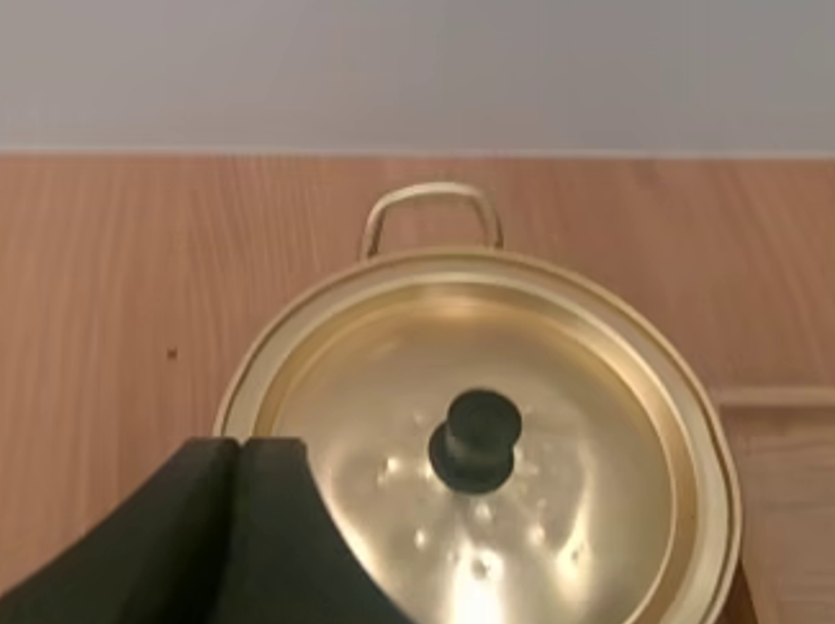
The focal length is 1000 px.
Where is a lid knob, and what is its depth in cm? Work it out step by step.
Pixel: (471, 448)
Edges: (475, 391), (475, 491)
Size in pixels = 491 - 391 = 100 px
Actual size ~ 3.2 cm
Distance = focal length * actual size / size in pixels = 1000 * 3.2 / 100 = 32.0 cm
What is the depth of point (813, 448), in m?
0.405
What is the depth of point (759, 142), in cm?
51.1
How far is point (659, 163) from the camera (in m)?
0.514
